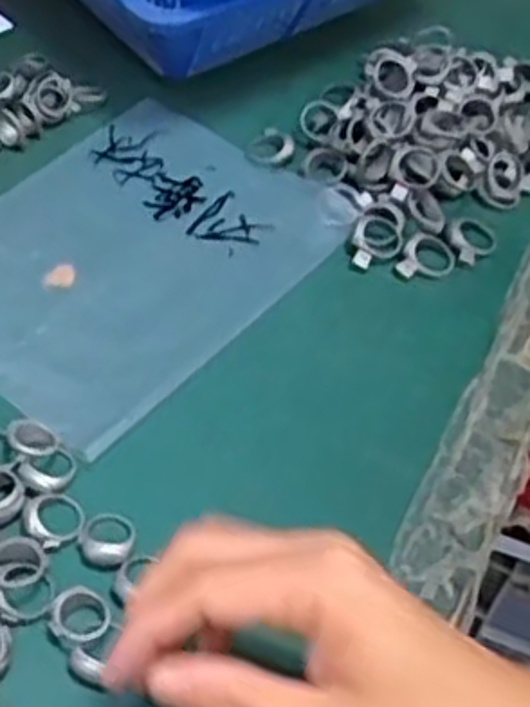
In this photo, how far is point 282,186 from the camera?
1.867 ft

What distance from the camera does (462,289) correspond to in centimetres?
53.1

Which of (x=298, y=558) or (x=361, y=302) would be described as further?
(x=361, y=302)

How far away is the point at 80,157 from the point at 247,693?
334mm

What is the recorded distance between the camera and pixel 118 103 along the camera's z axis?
1.983 ft

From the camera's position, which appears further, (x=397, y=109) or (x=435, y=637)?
(x=397, y=109)

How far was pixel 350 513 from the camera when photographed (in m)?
0.449

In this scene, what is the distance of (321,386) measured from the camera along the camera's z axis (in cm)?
48.8

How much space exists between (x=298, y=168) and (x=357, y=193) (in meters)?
0.039

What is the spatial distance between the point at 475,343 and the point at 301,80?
8.19 inches

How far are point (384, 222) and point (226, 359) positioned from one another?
0.385 feet

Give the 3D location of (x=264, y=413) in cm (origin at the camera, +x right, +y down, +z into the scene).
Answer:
(-0.1, 2.5, 47.0)

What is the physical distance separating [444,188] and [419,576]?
211 mm

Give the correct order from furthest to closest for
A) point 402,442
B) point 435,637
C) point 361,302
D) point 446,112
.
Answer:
1. point 446,112
2. point 361,302
3. point 402,442
4. point 435,637

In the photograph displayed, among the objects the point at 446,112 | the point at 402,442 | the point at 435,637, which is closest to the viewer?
the point at 435,637

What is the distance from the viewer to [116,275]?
52.4 centimetres

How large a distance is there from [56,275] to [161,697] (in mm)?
244

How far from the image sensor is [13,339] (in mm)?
489

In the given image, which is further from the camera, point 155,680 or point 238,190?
point 238,190

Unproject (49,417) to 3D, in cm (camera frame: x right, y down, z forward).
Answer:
(-9.2, 2.8, 46.2)

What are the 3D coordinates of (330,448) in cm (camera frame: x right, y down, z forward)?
(2.6, 3.9, 46.6)

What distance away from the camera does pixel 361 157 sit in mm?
562

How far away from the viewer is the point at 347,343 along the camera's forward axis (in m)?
0.506
